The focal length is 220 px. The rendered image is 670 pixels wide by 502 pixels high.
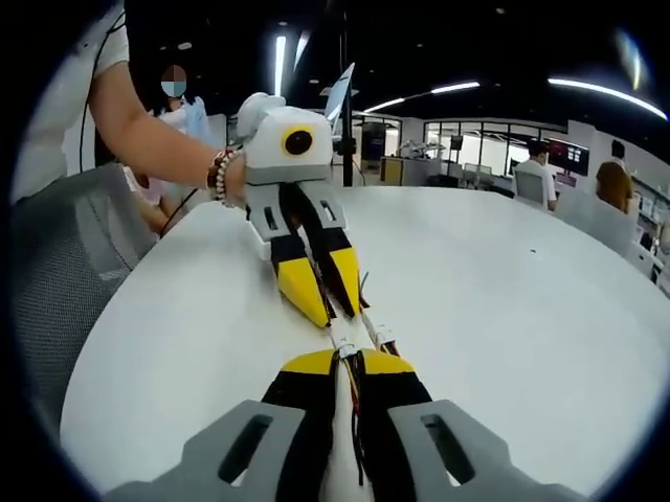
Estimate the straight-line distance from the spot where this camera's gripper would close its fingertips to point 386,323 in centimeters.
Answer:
2.9

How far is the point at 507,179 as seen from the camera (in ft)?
11.22

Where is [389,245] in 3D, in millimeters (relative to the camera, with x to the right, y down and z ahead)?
(58, -12, 267)

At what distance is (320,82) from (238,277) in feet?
17.65

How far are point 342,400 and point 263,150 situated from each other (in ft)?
0.58

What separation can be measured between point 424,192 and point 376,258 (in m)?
0.48

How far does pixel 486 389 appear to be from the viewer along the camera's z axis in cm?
9.1

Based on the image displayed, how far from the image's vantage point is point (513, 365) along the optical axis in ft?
0.33

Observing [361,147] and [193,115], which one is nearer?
[193,115]

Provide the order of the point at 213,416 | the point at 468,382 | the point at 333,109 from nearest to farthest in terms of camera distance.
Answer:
the point at 213,416
the point at 468,382
the point at 333,109

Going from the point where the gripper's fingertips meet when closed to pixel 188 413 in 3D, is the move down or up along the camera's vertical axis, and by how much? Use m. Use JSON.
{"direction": "down", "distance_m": 0.030}

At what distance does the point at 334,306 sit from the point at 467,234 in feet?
0.87

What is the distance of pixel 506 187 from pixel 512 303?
4.79m

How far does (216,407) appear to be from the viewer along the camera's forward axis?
0.08 metres

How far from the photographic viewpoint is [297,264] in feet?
0.48

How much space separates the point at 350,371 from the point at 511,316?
0.469ft

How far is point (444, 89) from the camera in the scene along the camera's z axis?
334.9cm

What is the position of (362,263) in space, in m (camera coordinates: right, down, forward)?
(0.021, 0.008, 0.226)

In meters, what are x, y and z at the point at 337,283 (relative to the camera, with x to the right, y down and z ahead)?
(-0.003, 0.020, 0.153)

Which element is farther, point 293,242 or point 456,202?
point 456,202

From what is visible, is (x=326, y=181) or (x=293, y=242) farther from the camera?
(x=326, y=181)

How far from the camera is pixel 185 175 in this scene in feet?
0.71

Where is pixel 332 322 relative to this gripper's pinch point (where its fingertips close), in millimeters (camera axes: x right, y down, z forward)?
(-18, -10, 16)

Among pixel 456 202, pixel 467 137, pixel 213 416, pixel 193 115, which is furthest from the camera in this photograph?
pixel 467 137

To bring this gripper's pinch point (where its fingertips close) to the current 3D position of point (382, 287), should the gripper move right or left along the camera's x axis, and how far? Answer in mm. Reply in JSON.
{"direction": "right", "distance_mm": 23}

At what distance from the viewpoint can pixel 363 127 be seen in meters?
5.08

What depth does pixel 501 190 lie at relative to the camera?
11.242ft
